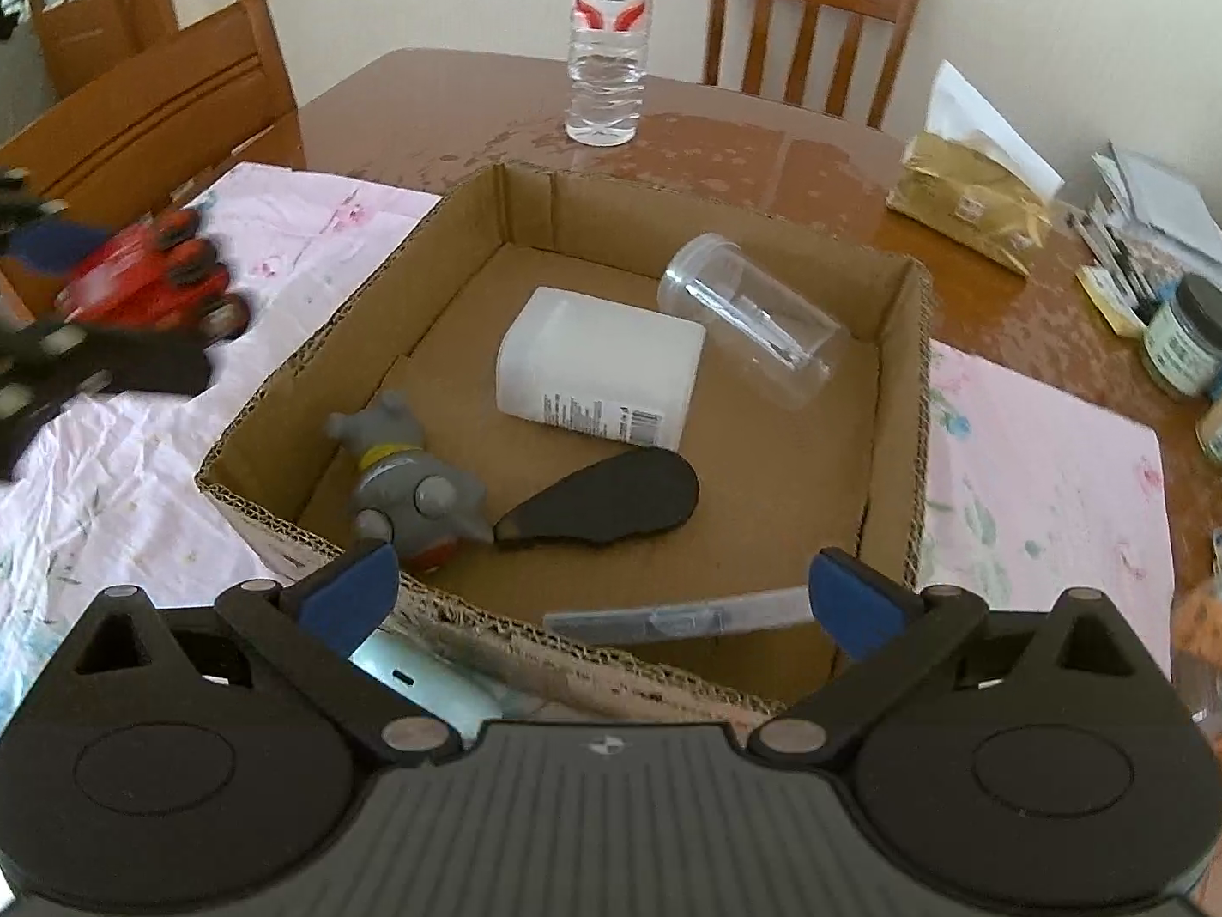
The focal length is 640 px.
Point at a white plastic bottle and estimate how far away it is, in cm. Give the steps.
Location: (598, 367)
Edge pixels: (500, 344), (693, 390)
Apparent span = sqrt((693 - 500)**2 + (390 - 344)**2) = 198 px
Actual span ~ 8.4 cm
Distance = focal length * actual span / apparent span = 640 * 8.4 / 198 = 27.2 cm
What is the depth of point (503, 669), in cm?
21.2
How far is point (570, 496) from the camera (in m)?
0.262
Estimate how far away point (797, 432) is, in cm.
30.5
